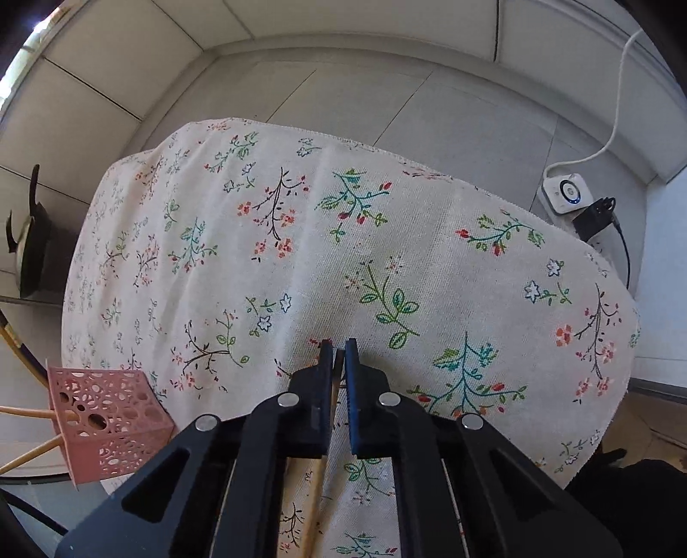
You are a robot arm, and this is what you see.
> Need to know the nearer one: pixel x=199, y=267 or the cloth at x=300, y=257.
The cloth at x=300, y=257.
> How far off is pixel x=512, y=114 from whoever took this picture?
36.5 centimeters.
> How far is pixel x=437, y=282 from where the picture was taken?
12.1 centimeters.
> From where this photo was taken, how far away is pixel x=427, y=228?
12.6 centimeters.
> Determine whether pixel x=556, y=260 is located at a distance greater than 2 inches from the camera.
Yes.
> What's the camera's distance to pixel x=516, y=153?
35.6 centimeters.
